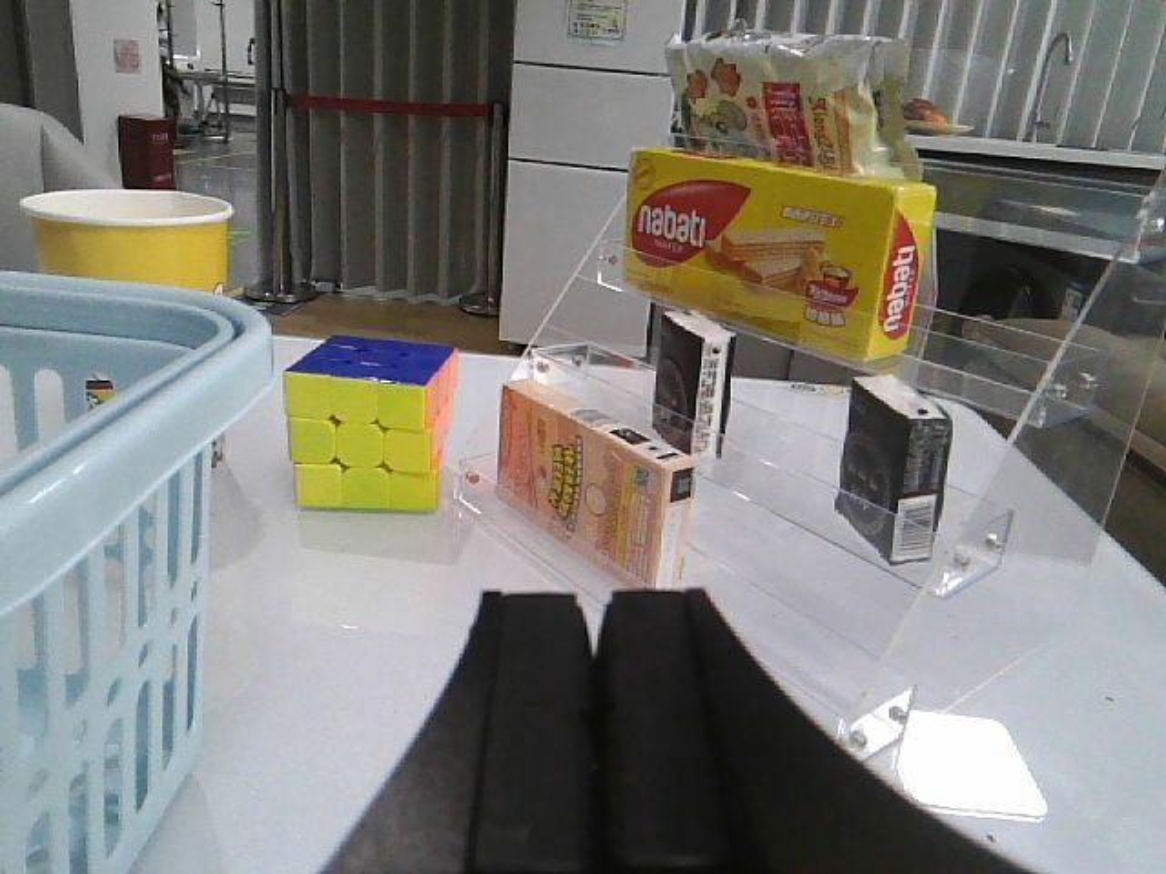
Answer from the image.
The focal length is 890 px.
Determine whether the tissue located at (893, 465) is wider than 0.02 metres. Yes.
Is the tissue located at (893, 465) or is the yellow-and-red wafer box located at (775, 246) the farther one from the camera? yellow-and-red wafer box
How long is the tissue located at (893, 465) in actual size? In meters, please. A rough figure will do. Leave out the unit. 0.08
